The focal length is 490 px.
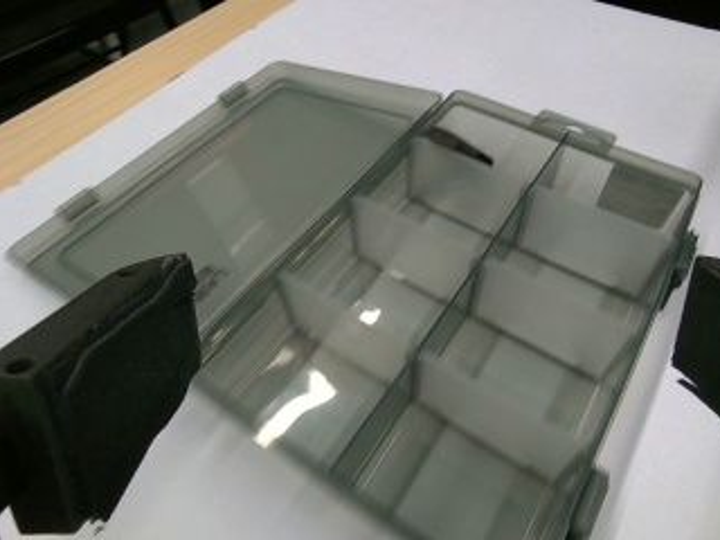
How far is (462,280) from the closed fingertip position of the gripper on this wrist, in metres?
0.10

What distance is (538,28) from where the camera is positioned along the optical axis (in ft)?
1.22

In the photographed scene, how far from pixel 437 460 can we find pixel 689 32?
0.39 metres

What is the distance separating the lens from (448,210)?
253mm

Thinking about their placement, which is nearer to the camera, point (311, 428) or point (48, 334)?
point (48, 334)

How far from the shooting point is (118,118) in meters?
0.33

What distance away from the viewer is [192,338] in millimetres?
90

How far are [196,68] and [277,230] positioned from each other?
6.86 inches

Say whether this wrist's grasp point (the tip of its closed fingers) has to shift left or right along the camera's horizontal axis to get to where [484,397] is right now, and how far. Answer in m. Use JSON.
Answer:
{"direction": "right", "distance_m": 0.021}

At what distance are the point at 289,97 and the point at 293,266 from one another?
156 mm

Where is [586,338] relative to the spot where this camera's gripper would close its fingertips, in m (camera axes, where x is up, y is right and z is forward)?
(-0.025, 0.068, 0.072)

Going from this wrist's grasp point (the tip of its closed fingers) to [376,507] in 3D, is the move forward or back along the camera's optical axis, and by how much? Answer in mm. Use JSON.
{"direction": "forward", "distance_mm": 55}

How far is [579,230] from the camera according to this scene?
0.686ft

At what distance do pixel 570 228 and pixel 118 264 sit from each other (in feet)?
0.70

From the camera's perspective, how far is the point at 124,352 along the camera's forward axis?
72mm

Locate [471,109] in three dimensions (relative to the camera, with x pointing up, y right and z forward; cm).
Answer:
(8.5, 5.9, 25.2)

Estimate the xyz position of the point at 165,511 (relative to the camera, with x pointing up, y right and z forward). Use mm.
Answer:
(-87, -70, 182)

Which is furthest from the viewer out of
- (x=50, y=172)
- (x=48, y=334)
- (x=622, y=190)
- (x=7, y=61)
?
(x=7, y=61)

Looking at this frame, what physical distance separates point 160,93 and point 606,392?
0.32 meters

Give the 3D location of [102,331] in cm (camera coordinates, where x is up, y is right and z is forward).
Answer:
(-0.8, -3.4, 6.9)

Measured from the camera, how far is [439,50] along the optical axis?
1.175 feet

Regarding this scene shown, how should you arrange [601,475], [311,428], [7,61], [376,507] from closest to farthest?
[601,475]
[376,507]
[311,428]
[7,61]

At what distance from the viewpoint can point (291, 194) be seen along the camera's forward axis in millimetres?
271

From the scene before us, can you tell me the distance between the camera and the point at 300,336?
21.8 centimetres

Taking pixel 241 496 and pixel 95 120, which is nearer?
pixel 241 496

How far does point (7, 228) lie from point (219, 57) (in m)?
0.18

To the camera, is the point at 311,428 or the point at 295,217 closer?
the point at 311,428
